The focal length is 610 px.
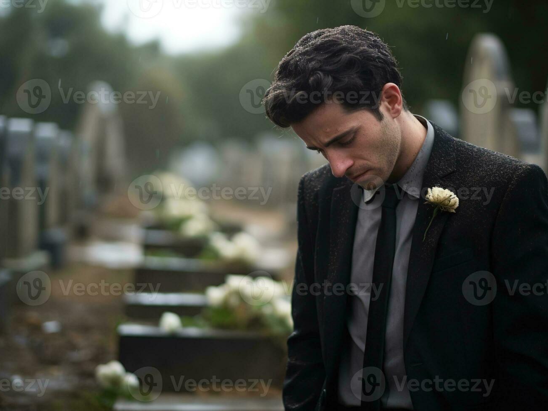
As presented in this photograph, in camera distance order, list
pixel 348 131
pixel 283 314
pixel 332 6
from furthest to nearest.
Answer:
1. pixel 332 6
2. pixel 283 314
3. pixel 348 131

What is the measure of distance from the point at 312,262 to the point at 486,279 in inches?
29.5

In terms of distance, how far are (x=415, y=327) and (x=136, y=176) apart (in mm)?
37976

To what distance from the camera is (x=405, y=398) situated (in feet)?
6.72

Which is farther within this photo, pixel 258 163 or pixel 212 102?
pixel 212 102

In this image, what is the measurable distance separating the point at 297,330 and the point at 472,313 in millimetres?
741

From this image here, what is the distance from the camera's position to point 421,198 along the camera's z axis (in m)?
2.09

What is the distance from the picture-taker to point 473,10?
14.5 m

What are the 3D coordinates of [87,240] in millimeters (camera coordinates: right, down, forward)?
(-4186, 795, 13715)

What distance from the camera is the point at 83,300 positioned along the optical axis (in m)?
8.67

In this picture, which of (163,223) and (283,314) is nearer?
(283,314)

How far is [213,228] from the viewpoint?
9.83 meters

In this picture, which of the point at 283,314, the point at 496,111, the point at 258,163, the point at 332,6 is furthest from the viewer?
the point at 258,163

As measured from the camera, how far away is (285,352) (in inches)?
188

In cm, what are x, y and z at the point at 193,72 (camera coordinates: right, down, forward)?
(-680, -1121, 5145)

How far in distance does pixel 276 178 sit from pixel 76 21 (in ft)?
33.5

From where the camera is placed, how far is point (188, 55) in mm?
53715

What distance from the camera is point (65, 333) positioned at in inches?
278

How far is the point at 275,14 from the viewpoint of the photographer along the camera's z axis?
867 inches

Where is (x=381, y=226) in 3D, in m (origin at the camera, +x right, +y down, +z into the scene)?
(0.38, 0.08, 2.15)

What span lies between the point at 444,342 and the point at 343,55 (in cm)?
100

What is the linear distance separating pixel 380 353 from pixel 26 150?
7.98m

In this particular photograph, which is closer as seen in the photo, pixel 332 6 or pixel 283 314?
pixel 283 314
